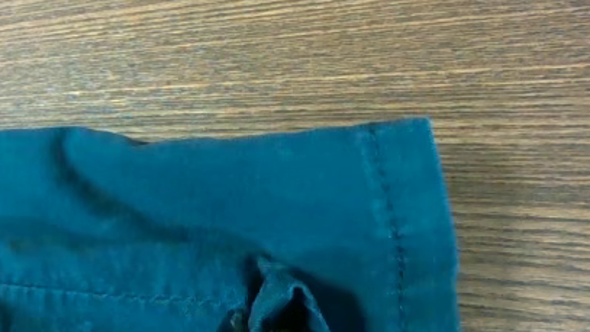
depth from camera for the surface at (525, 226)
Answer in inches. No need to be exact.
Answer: 4 inches.
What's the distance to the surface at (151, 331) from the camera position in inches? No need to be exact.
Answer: 4 inches.
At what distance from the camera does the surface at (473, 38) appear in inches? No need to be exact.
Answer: 5 inches.
